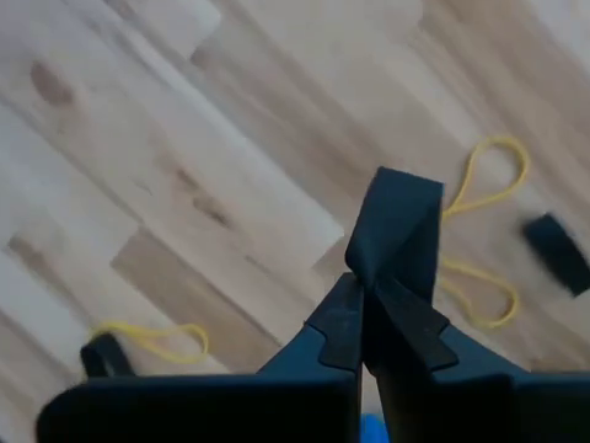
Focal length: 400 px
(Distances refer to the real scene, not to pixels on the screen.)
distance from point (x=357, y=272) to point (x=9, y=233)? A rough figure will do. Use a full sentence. A string stretched from point (x=357, y=272) to point (x=9, y=233) would measure 0.29 metres.
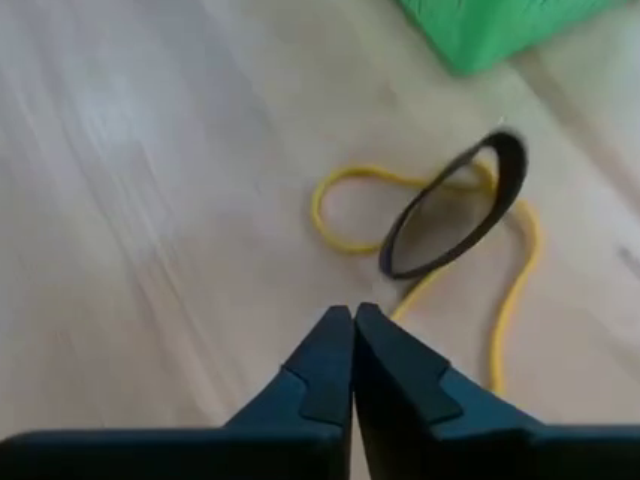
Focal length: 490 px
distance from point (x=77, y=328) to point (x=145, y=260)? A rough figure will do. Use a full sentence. A string stretched from point (x=77, y=328) to point (x=145, y=260) would measure 0.03 metres.
